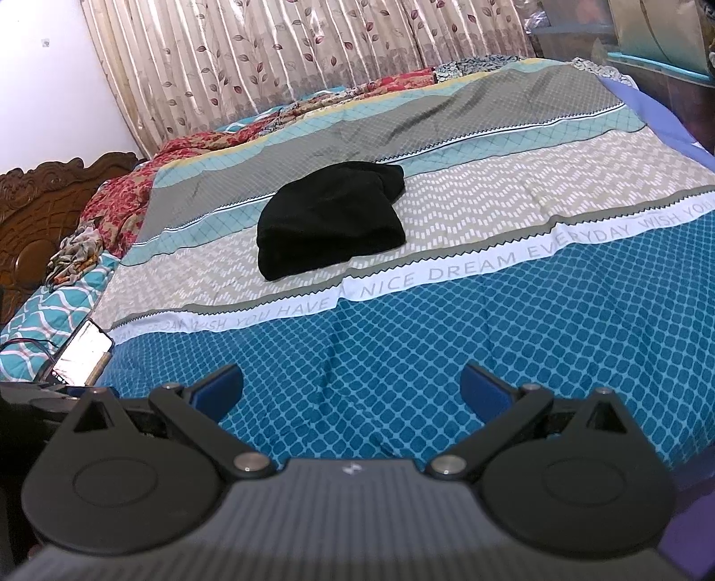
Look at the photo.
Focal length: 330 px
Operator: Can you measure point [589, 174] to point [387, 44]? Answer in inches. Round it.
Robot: approx. 41 inches
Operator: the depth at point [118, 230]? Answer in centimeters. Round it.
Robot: approx. 83 centimeters
